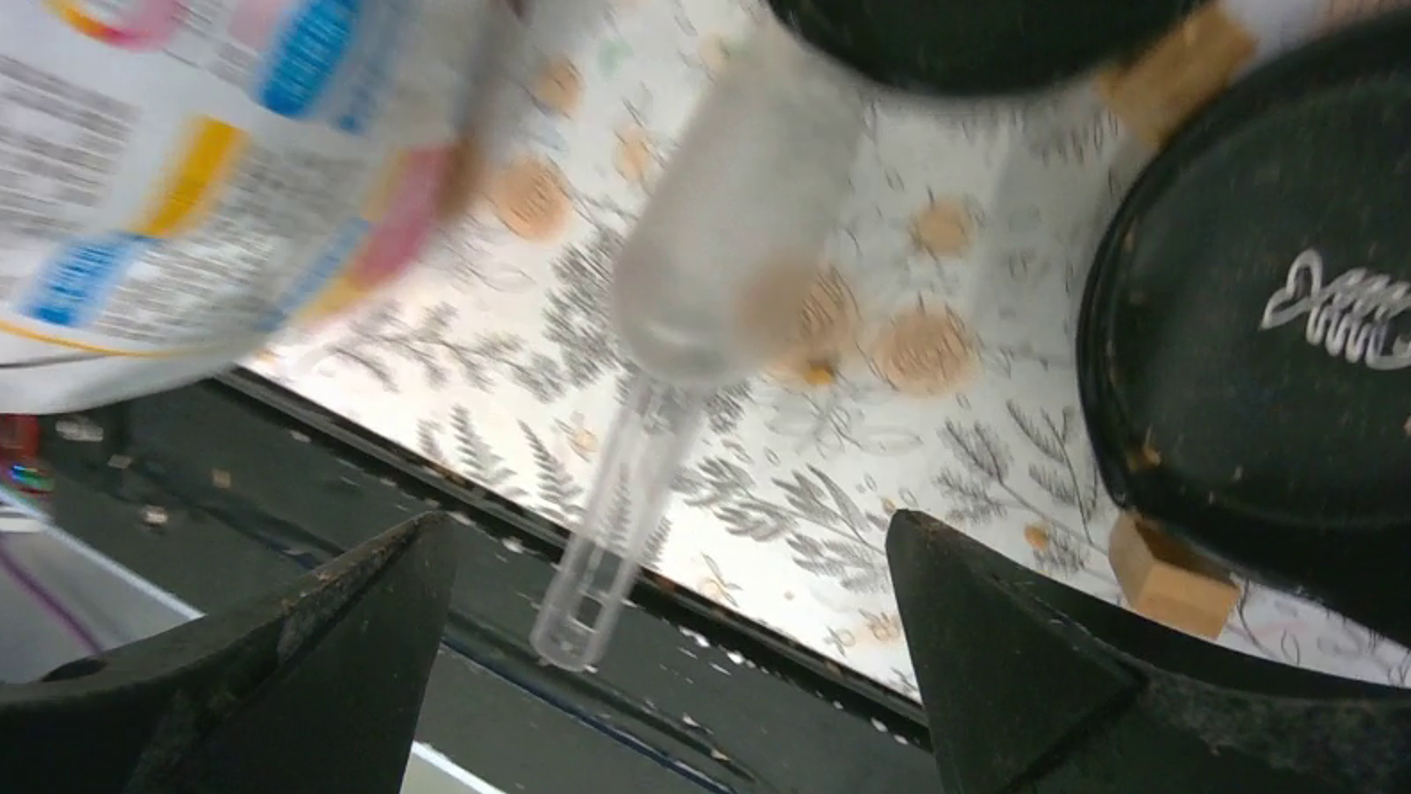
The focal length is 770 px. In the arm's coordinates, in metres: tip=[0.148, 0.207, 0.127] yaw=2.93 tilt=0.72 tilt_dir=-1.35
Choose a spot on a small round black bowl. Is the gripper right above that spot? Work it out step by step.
Small round black bowl: pixel (1251, 303)
Going straight down, the gripper lands at: (801, 410)
Error right in the image ≈ 0.118 m
Error up in the image ≈ 0.040 m
Image right, in the arm's axes = (cos(yaw), sin(yaw)) = (cos(2.93), sin(2.93)) = (-0.978, 0.210)
Image up, in the arm's axes = (-sin(yaw), cos(yaw)) = (-0.210, -0.978)
Move = error right · image right + error up · image up = 0.118 · (-0.978, 0.210) + 0.040 · (-0.210, -0.978) = (-0.124, -0.014) m
Goal = tip + move = (0.148, 0.207) + (-0.124, -0.014) = (0.024, 0.193) m
Length of the move = √((-0.124)² + (-0.014)²) = 0.125 m
Lined up (within 0.02 m)? 0.125 ≥ 0.02, so no
